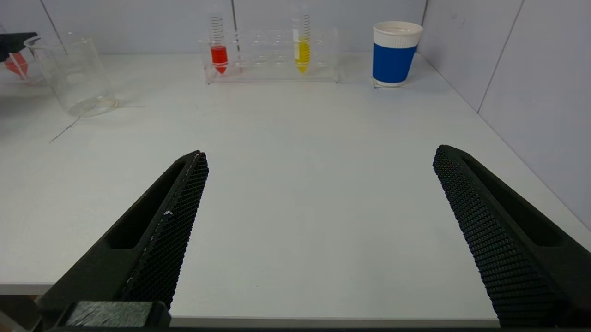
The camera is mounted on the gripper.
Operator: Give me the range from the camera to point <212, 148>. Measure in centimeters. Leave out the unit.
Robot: 37.9
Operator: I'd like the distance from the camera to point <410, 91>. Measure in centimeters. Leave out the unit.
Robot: 50.5
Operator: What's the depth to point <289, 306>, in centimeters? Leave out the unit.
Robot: 21.7
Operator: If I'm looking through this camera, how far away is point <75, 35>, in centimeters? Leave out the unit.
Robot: 44.1
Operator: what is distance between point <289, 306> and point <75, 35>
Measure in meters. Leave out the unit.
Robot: 0.494
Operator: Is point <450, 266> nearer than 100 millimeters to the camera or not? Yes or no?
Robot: no
